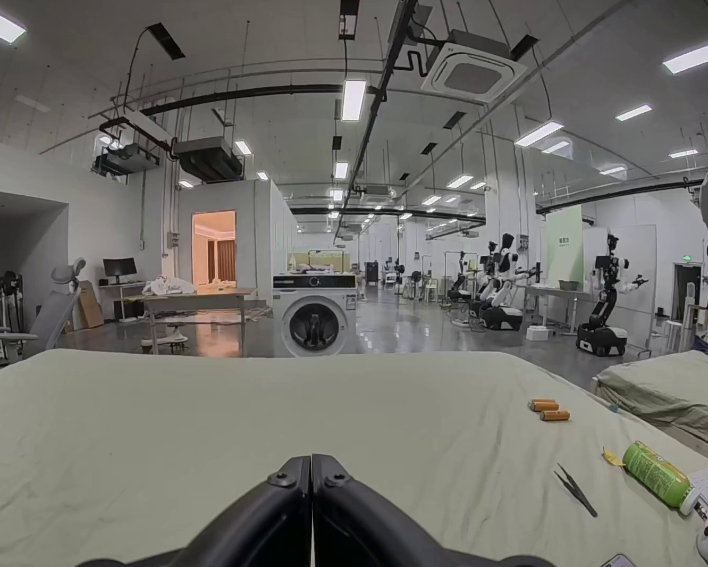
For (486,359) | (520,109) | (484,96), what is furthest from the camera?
(520,109)

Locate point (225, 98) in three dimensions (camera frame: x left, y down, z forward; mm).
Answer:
(1915, -3046, 4011)

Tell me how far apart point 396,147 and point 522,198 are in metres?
3.790

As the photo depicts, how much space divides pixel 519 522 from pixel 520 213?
7615 mm

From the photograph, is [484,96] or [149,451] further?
[484,96]

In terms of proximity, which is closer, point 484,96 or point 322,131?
point 484,96

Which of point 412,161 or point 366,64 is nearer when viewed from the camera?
point 366,64

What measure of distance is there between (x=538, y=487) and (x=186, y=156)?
22.009ft

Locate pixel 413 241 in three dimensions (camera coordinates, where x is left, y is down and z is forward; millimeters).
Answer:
(-1602, -1155, 8083)

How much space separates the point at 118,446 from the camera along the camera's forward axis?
369 millimetres

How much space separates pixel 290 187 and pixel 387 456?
882.1 cm

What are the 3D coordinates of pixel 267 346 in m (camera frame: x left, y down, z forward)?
(1.036, 0.748, 3.468)

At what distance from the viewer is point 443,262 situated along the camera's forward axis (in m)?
8.014

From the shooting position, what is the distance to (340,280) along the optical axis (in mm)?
2102

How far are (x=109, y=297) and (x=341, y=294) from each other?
18.115 ft

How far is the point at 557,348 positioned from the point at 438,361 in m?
3.484

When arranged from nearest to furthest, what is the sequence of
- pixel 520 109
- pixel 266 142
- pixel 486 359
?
1. pixel 486 359
2. pixel 520 109
3. pixel 266 142

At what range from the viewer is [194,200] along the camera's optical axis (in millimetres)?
6597

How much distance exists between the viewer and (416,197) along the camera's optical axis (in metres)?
8.502

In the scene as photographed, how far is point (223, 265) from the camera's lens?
7073mm

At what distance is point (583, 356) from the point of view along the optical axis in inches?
119.58

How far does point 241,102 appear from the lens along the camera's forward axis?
20.367 ft

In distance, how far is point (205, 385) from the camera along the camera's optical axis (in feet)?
2.321
